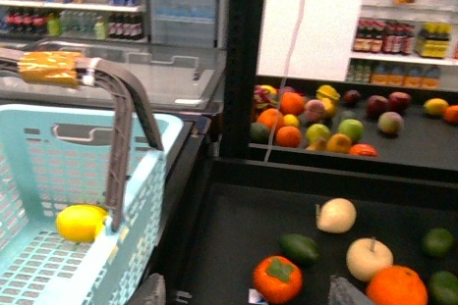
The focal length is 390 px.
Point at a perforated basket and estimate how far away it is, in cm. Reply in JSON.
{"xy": [18, 262], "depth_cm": 56.3}
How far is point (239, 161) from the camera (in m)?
1.023
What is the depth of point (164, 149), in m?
0.431
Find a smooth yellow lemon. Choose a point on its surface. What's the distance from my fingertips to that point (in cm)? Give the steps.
Where the fingertips would meet: at (246, 287), depth: about 10.2 cm
Smooth yellow lemon: at (83, 222), depth: about 56.2 cm
Forward = object depth - fingertip depth = 56.2 - 10.2 = 46.0 cm
Right of the fingertips: about -19.5 cm
Down from the fingertips: about 0.3 cm
Straight-line distance = sqrt(forward^2 + right^2 + down^2) = sqrt(46.0^2 + (-19.5)^2 + 0.3^2) = 50.0 cm
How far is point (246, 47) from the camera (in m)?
0.890
